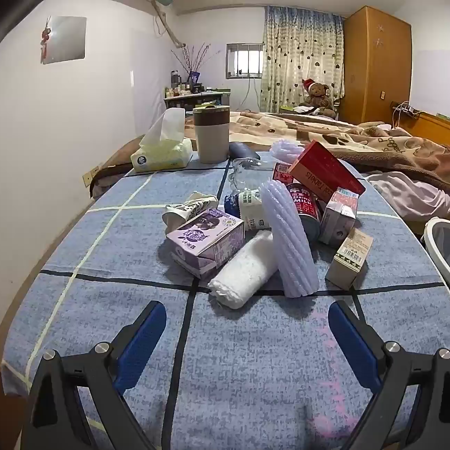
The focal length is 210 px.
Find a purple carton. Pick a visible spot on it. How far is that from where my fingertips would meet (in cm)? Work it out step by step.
Where the fingertips would meet: pixel (247, 298), depth ≈ 13.1 cm
Purple carton: pixel (211, 238), depth ≈ 20.6 cm
Forward = object depth − fingertip depth = 20.6 − 13.1 = 7.5 cm
Right of the fingertips ≈ -3.6 cm
Down from the fingertips ≈ -4.0 cm
Distance = √(forward² + right² + down²) = √(7.5² + (-3.6)² + (-4.0)²) = 9.2 cm
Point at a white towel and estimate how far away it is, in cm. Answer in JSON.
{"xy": [249, 269], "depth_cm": 19.4}
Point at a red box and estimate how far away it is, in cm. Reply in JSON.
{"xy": [316, 168], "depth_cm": 25.9}
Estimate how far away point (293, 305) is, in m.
0.187
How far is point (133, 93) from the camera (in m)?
1.360
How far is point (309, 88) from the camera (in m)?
2.032
